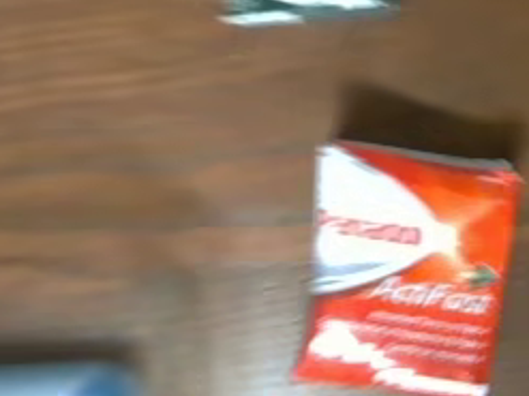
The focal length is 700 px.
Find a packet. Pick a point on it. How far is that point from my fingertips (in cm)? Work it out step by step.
Where the fingertips would meet: at (324, 350), depth ≈ 9.5 cm
Packet: at (414, 206), depth ≈ 23.8 cm
Forward = object depth - fingertip depth = 23.8 - 9.5 = 14.3 cm
Right of the fingertips ≈ 3.0 cm
Down from the fingertips ≈ 0.3 cm
Straight-line distance = sqrt(forward^2 + right^2 + down^2) = sqrt(14.3^2 + 3.0^2 + 0.3^2) = 14.6 cm
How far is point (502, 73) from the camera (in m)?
0.27
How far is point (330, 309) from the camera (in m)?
0.24
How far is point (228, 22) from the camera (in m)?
0.28
